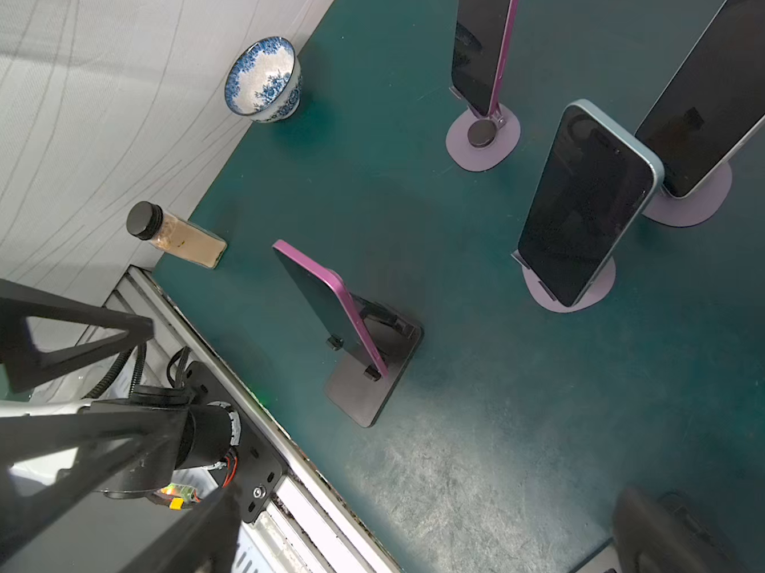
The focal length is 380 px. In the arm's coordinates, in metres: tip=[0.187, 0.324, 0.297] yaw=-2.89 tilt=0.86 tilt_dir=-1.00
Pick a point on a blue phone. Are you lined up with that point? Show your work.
Blue phone: pixel (582, 208)
Going straight down, the gripper lands at: (531, 459)
Gap right in the image ≈ 0.059 m
Gap up in the image ≈ 0.152 m
Image right, in the arm's axes = (cos(yaw), sin(yaw)) = (cos(-2.89), sin(-2.89)) = (-0.969, -0.249)
Image up, in the arm's axes = (-sin(yaw), cos(yaw)) = (0.249, -0.969)
Move = gap right × image right + gap up × image up = 0.059 × (-0.969, -0.249) + 0.152 × (0.249, -0.969) = (-0.019, -0.162) m
Goal = tip + move = (0.187, 0.324) + (-0.019, -0.162) = (0.168, 0.162) m
Length of the move = √((-0.019)² + (-0.162)²) = 0.163 m
Lined up (within 0.02 m)? 0.163 ≥ 0.02, so no
